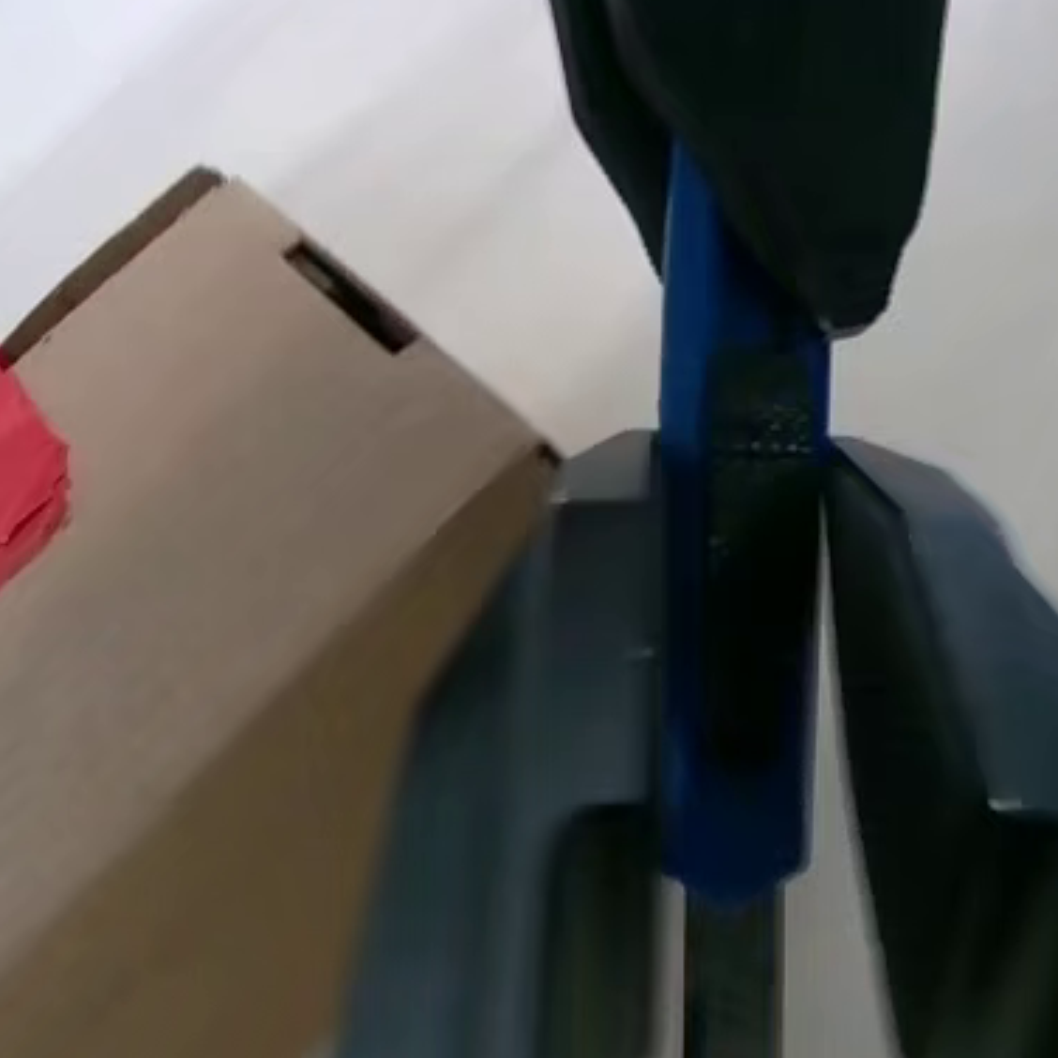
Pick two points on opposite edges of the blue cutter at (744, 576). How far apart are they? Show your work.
Physical span ≈ 5.5 cm
Edge pixels: (744, 257), (744, 899)
Span in pixels = 899 − 257 = 642 px
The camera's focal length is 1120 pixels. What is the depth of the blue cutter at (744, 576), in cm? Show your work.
Distance = focal length × physical span / span in pixels = 1120 × 5.5 / 642 = 9.6 cm
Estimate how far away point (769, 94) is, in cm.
9.3
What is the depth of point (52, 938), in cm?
8.9
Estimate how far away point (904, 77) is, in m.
0.094
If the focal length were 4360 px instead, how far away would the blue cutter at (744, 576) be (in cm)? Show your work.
Distance = focal length × physical span / span in pixels = 4360 × 5.5 / 642 = 37.4 cm
